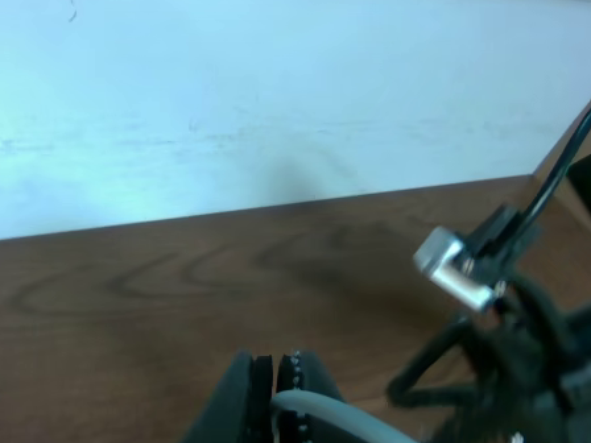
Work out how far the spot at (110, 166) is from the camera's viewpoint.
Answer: Its depth is about 52.4 cm.
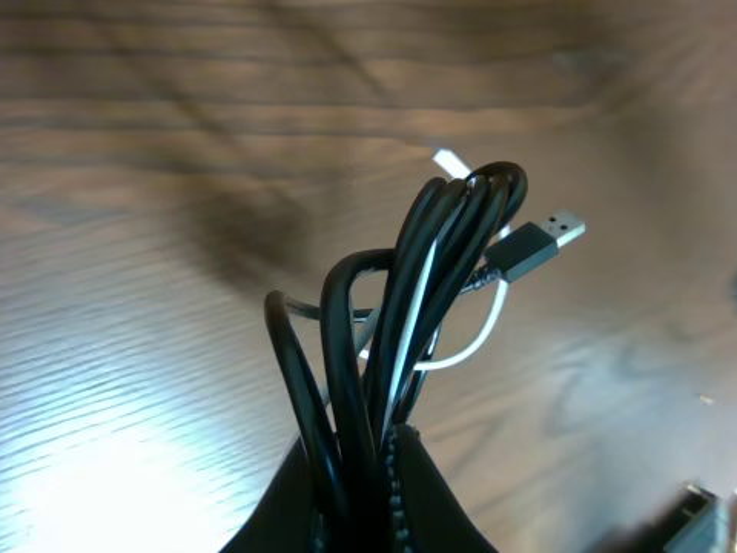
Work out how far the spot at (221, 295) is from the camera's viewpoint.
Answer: Its depth is about 22.6 cm.
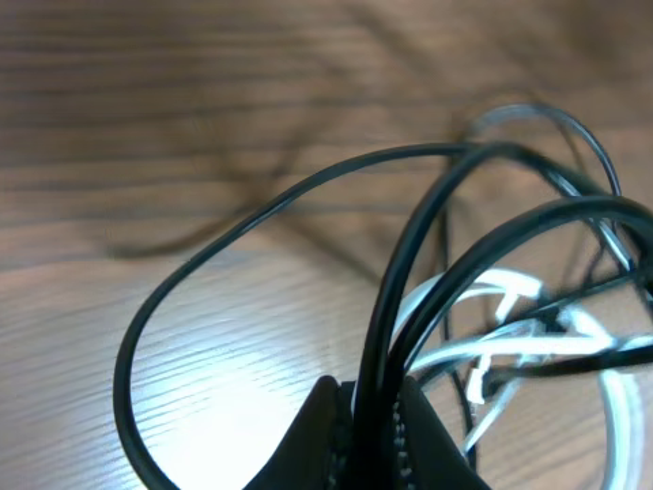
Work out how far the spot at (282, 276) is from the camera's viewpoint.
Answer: Its depth is about 19.5 cm.
